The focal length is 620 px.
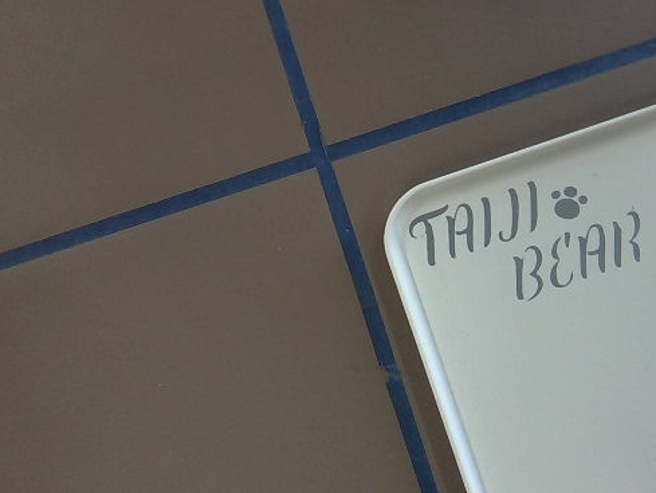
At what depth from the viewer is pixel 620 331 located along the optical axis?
0.364m

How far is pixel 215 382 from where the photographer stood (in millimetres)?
382

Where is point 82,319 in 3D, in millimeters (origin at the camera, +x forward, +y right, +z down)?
(385, -149, 44)

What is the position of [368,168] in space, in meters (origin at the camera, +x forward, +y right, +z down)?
(0.368, 0.024, -0.046)

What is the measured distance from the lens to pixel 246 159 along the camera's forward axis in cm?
37.2

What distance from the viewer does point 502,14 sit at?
358 millimetres

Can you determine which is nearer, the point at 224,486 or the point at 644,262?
the point at 644,262

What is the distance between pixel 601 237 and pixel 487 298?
7.5cm

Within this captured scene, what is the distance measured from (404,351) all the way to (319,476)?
3.59 inches

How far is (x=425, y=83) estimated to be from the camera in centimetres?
36.3

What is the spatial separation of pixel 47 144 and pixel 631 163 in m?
0.347

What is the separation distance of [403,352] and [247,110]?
17.1cm

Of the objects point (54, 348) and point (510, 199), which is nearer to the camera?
point (510, 199)

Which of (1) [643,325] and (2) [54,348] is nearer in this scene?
(1) [643,325]

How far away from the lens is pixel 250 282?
377 mm

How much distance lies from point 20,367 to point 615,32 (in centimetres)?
40.8

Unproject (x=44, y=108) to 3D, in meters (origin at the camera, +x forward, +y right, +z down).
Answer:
(0.378, -0.171, -0.084)

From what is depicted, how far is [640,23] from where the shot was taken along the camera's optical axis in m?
0.354

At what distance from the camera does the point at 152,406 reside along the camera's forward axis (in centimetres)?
38.5

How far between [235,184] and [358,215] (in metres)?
0.076

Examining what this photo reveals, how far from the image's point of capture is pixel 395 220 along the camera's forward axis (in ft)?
1.186
